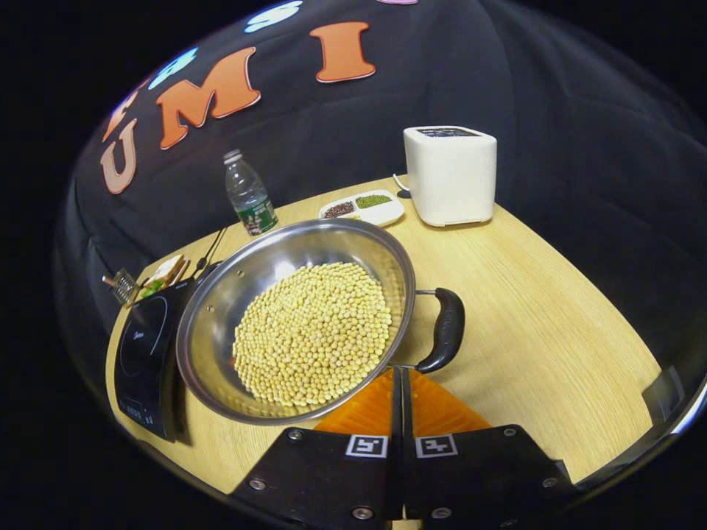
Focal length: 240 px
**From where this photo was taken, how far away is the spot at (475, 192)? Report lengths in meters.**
0.299

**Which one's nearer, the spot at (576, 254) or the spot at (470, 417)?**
spot at (470, 417)

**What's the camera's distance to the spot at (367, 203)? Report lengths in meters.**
0.474

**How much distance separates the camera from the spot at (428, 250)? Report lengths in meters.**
0.325

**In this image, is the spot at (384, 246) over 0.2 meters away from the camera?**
yes

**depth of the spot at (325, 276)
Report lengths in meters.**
0.291

